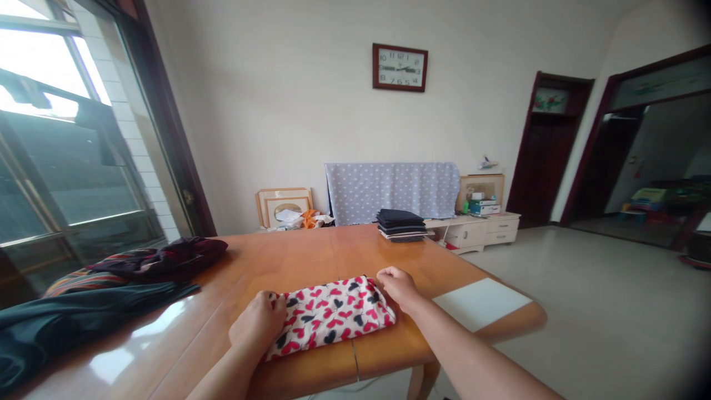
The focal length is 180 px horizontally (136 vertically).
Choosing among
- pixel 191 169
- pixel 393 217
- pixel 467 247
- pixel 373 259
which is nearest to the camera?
pixel 373 259

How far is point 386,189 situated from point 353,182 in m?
0.331

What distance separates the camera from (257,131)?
63.59 inches

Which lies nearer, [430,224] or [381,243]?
[381,243]

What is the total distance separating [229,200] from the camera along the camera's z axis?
67.72 inches

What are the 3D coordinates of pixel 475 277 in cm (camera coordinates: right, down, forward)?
(34.8, 28.2, 52.4)

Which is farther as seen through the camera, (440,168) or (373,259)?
(440,168)

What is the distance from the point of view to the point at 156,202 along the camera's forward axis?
4.534 ft

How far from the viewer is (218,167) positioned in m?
1.648

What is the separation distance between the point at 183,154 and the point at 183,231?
81.9cm

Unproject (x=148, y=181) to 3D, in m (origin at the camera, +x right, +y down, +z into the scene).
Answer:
(-1.543, -0.229, 1.316)

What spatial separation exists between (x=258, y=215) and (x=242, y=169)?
1.985 feet

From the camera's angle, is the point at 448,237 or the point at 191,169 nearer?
the point at 191,169

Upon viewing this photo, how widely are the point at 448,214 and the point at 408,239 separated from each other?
135.6cm

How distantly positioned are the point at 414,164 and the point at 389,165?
248 millimetres

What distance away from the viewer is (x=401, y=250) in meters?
0.711

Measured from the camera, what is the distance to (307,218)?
5.058 feet

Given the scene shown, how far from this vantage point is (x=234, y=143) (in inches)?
63.74

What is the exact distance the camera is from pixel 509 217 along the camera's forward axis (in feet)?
6.587

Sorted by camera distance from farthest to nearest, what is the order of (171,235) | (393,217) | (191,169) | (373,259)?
(171,235) → (191,169) → (393,217) → (373,259)

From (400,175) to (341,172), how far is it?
0.552 meters

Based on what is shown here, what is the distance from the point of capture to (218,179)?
1.668 m

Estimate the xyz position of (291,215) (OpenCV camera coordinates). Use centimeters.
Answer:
(-61.3, 13.1, 164.0)
